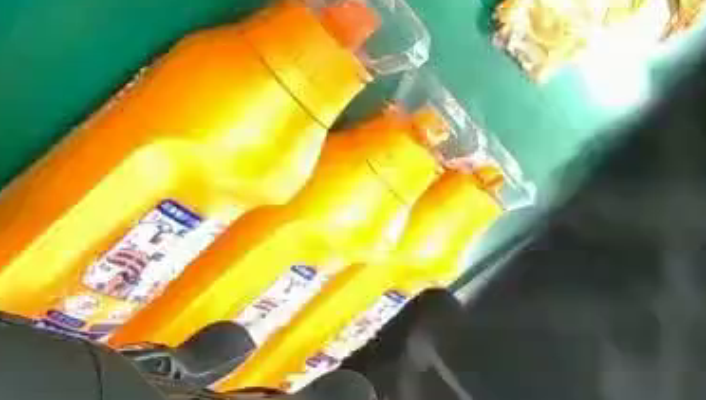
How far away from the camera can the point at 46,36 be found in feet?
0.973

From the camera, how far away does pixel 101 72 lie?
327mm

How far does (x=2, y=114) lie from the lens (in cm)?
31.7

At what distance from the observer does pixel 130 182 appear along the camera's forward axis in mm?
305

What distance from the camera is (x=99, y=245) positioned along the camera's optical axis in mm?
314

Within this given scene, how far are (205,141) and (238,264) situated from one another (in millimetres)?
122

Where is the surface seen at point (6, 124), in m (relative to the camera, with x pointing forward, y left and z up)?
(0.323, 0.137, 0.030)

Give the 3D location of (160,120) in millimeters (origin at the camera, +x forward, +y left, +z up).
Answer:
(305, 71, 30)

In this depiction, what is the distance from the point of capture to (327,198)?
41.6 centimetres

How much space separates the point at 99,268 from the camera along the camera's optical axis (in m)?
0.321

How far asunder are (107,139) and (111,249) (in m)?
0.043

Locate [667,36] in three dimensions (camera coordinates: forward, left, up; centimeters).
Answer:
(62.2, -23.8, 12.4)

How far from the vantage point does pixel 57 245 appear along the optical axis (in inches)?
12.18

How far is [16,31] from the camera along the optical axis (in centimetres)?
28.7
